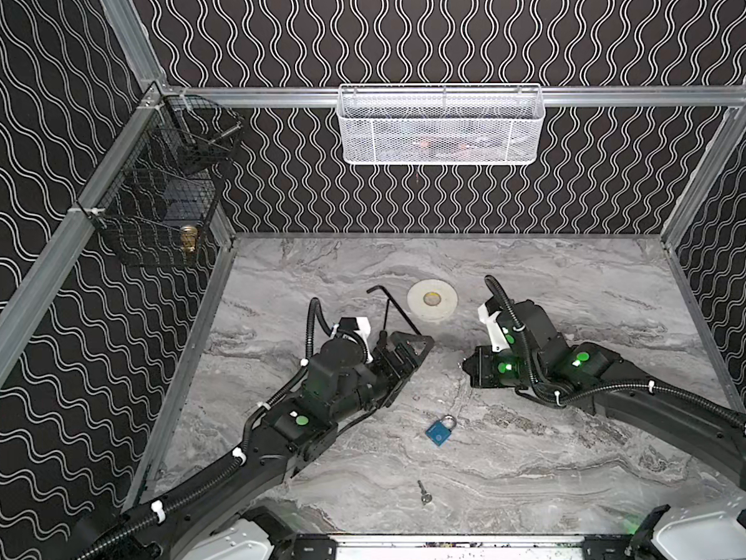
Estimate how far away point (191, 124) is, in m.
1.001
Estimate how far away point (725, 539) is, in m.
0.530
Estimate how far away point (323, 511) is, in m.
0.809
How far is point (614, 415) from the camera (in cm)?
54.9
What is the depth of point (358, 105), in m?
0.943
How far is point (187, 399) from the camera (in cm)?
94.7
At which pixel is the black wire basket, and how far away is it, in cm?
(159, 207), 95.2 cm
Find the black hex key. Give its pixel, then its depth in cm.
(379, 287), 111.6 cm
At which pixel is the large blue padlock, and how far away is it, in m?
(441, 430), 0.883 m
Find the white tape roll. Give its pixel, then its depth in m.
(433, 301), 1.091 m
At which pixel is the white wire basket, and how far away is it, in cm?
(463, 126), 61.7 cm
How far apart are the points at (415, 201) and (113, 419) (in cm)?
78.1
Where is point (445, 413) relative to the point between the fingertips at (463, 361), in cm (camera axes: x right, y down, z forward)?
-2.6, 11.8, 9.7
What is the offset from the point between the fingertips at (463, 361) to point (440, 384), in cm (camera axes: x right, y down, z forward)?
-3.6, 6.9, 13.9
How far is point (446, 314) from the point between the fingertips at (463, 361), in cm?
24.5
